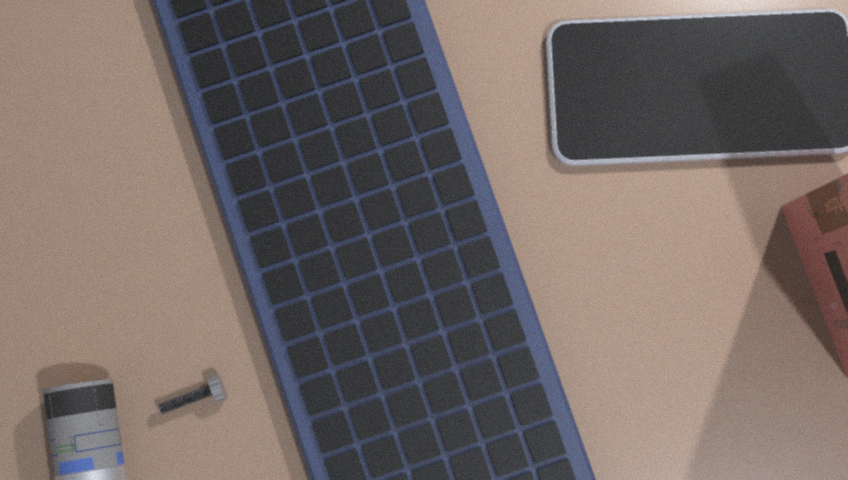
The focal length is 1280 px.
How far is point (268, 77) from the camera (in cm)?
63.4
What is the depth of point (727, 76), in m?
0.642
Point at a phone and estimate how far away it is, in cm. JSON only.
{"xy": [698, 87], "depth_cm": 64.2}
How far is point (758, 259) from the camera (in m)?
0.640
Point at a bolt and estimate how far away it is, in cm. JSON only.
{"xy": [197, 394], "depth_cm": 62.4}
